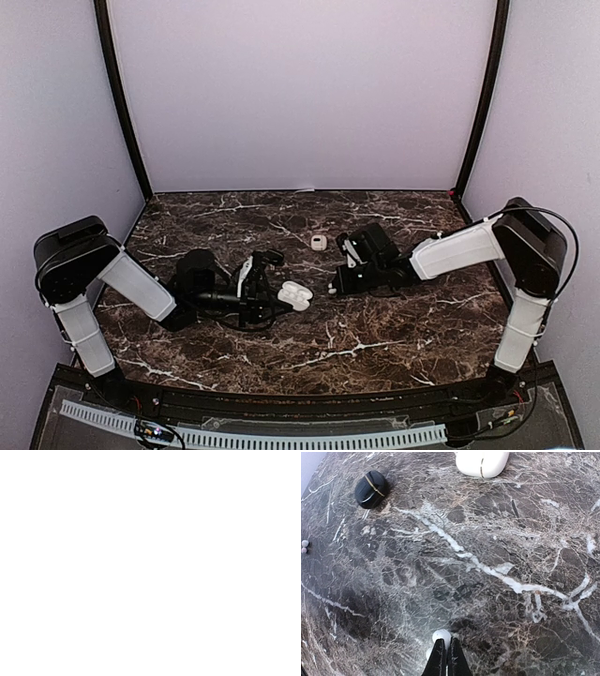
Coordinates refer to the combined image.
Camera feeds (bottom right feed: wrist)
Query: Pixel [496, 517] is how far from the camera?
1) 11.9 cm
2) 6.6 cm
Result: 1) 11.9 cm
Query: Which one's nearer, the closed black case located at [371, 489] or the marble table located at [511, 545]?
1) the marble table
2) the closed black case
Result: 1) the marble table
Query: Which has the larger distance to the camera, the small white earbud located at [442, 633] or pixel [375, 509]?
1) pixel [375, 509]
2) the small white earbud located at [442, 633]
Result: 1) pixel [375, 509]
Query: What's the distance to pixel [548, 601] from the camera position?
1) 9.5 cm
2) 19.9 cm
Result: 1) 9.5 cm
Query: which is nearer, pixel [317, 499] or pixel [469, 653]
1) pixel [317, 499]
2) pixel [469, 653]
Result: 2) pixel [469, 653]
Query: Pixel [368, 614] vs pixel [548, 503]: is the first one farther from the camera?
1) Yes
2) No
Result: 1) Yes
